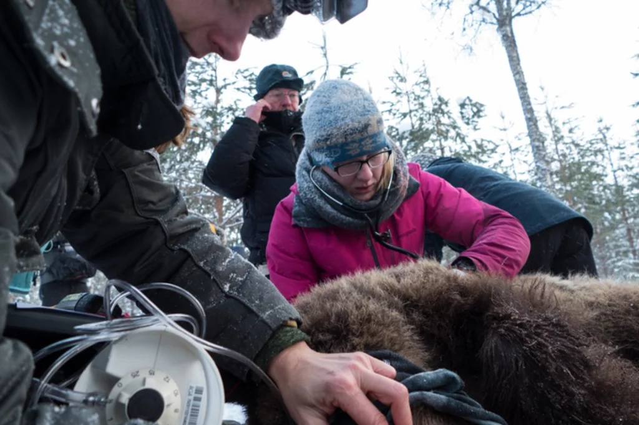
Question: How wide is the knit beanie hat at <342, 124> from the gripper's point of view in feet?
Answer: 0.6

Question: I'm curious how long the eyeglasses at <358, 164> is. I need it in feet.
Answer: 0.4

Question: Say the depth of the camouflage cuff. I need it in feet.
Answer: 3.4

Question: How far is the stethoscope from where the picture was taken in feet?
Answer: 5.2

